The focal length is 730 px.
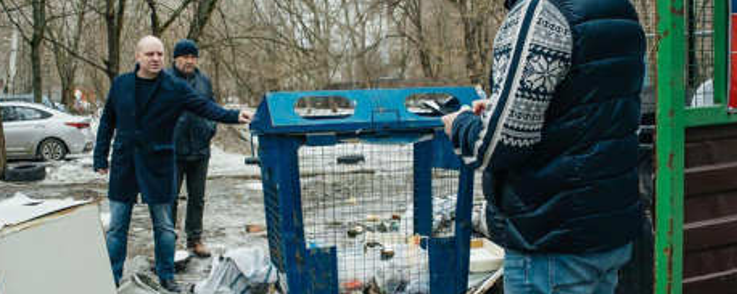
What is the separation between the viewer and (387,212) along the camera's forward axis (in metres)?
4.40

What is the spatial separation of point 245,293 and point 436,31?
1737 cm

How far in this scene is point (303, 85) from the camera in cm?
1279

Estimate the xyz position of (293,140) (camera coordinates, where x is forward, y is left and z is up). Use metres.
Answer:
(3.70, 0.38, 0.03)

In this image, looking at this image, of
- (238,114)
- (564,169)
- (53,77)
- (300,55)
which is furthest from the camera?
(53,77)

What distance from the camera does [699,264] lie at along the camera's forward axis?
8.95ft

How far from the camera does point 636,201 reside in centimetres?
206

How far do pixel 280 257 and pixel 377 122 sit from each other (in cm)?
98

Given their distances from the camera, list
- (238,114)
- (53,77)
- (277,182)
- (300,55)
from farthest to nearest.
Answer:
1. (53,77)
2. (300,55)
3. (238,114)
4. (277,182)

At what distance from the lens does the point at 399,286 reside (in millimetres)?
4027

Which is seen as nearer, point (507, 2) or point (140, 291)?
point (507, 2)

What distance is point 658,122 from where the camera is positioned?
259cm

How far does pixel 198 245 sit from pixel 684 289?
4.17m

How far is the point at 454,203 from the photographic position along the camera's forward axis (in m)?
4.10

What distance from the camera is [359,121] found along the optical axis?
12.2ft

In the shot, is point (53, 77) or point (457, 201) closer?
point (457, 201)

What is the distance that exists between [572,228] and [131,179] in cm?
354

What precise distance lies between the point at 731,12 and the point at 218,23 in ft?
40.1

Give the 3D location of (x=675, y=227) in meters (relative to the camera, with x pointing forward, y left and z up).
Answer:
(2.63, -1.11, -0.29)

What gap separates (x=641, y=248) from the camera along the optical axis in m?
4.13

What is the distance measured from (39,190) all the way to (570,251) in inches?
396

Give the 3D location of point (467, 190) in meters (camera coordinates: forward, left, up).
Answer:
(3.93, -0.54, -0.24)

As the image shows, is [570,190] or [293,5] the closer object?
[570,190]
